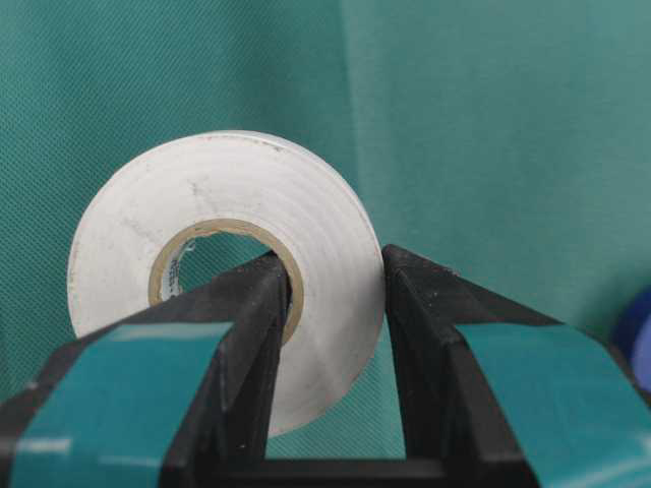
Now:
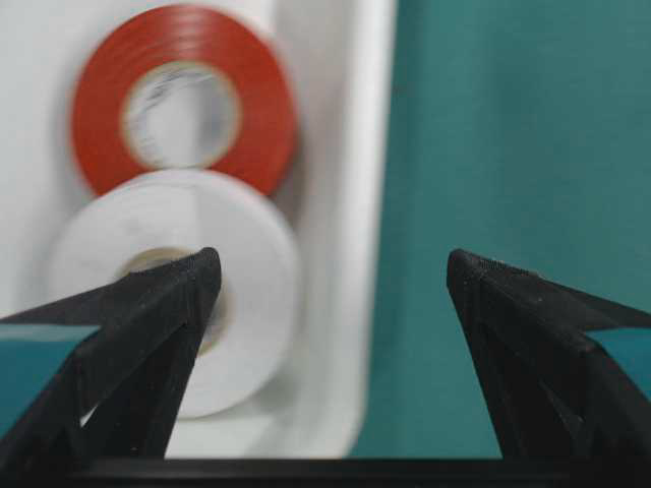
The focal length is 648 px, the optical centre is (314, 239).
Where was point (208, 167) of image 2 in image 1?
out of view
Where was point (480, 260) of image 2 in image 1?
on the gripper
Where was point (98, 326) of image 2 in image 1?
on the gripper
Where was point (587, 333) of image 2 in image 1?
on the gripper
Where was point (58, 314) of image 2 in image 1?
on the gripper
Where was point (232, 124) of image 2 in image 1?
out of view
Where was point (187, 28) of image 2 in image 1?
out of view
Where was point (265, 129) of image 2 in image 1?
out of view
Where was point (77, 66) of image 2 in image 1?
out of view
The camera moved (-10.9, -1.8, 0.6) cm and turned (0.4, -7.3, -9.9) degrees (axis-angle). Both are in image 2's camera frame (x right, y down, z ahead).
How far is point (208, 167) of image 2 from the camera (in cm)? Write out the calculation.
Match in image 1: out of view, so can't triangulate
Estimated depth ≈ 20.5 cm
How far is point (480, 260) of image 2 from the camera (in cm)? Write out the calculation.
Match in image 1: it moves with the camera, so can't triangulate
Estimated depth ≈ 14.9 cm
